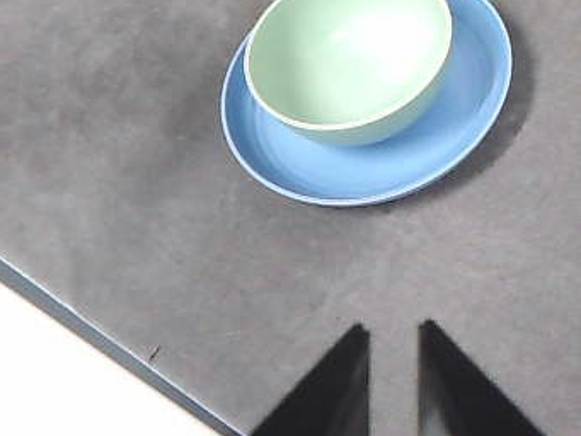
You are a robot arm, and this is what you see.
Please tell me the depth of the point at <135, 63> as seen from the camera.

61.1 cm.

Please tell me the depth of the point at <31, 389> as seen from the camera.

50.2 cm.

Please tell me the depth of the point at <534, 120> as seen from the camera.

47.3 cm.

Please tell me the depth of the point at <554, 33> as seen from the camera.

49.9 cm.

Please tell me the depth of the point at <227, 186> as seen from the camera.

52.8 cm.

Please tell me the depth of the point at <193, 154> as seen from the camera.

55.2 cm.

